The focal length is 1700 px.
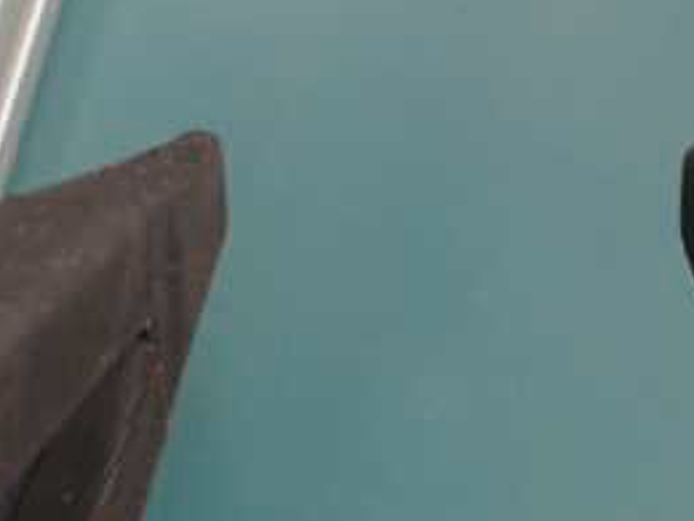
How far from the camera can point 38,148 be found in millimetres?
247

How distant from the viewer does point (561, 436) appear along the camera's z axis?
23.5 centimetres

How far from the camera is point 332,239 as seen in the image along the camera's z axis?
24.4 cm

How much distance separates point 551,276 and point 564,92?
28mm

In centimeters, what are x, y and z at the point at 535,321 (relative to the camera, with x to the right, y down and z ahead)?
(2.6, 0.9, 24.0)

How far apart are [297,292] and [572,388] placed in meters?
0.041

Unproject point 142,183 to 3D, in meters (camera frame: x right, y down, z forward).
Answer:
(-0.017, -0.006, 0.142)

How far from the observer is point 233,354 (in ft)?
0.784

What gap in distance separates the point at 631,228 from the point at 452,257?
26 millimetres

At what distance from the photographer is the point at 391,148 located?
0.812ft

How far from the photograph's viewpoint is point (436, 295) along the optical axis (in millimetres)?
241

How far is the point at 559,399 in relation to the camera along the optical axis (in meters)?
0.237

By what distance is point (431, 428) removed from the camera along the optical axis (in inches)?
9.28

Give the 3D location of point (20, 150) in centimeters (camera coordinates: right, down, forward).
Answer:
(-4.7, -1.6, 24.8)

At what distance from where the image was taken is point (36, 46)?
0.800 ft

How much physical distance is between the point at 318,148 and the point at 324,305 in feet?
0.077

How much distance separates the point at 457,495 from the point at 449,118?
5.5 cm
